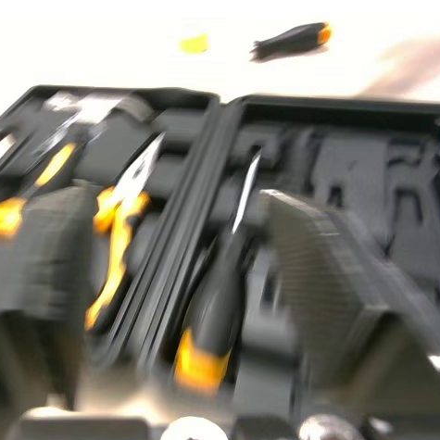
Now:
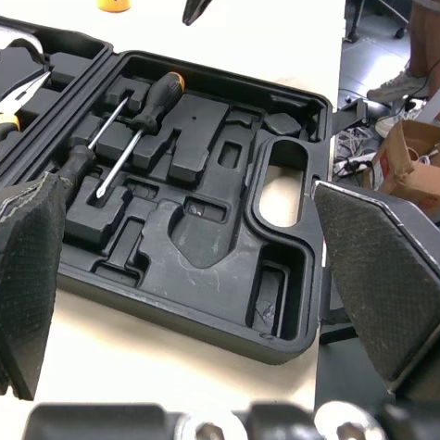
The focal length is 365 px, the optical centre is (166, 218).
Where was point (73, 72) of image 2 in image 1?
[187, 136]
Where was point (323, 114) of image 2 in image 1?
out of view
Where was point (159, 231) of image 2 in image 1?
hidden
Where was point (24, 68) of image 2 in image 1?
[130, 141]
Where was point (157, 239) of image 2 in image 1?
hidden
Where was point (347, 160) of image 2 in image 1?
out of view
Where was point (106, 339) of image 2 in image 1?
out of view
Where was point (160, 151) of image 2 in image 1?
hidden
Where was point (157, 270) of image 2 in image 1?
hidden
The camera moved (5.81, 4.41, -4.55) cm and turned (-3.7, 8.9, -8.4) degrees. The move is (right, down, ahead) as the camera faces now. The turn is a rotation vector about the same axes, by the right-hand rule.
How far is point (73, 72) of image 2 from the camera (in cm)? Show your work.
Match in image 1: (187, 136)
Lens distortion: small
Without the rotation = (187, 136) rotated by (3.7, -8.9, 8.4) degrees = (144, 111)
Disparity in x = 144 - 73 = 71 px
Pixels from centre = 144 - 166 = -22 px
Depth = (focal length * move right - pixels from centre * move ahead) / disparity = (365 * 5.81 - (-22) * (-4.55)) / 71 = (2120.65 - 100.1) / 71 = 2020.55 / 71 = 28.5 cm
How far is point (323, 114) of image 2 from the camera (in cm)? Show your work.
Match in image 1: out of view, so can't triangulate
Depth by eye ≈ 27.6 cm
